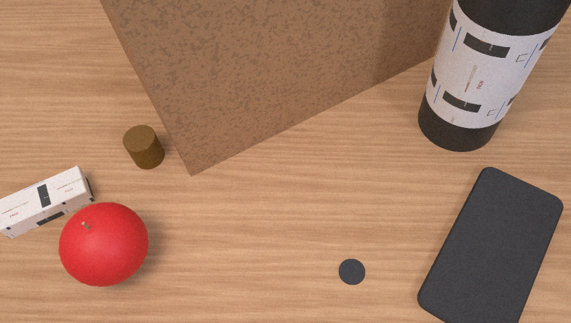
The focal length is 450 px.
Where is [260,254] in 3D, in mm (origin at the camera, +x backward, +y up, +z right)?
(-399, -82, -22)

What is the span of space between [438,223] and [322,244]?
106 mm

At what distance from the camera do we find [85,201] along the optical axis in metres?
0.429

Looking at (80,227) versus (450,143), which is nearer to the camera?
(80,227)

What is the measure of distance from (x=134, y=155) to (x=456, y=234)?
30.2 cm

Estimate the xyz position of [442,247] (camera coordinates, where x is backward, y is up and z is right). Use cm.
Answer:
(-38.5, -7.4, 13.4)

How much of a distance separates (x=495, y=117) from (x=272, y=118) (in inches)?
7.96

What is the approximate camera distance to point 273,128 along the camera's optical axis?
45.4cm

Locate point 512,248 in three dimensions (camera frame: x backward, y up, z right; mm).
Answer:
(-381, -73, 191)

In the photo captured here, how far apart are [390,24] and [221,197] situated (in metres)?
0.227

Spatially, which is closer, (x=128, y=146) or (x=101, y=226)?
(x=101, y=226)

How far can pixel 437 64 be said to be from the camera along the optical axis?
0.391m

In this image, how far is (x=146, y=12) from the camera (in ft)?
0.931

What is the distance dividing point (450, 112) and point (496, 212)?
0.321ft

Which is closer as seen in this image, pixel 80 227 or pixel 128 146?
pixel 80 227

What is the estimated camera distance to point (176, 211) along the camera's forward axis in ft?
1.395

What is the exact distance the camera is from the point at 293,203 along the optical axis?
16.65 inches

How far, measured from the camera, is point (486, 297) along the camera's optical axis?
36.1 centimetres

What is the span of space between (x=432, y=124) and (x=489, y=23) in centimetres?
13.2

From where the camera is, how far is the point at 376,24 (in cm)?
41.3

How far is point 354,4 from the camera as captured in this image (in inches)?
14.83
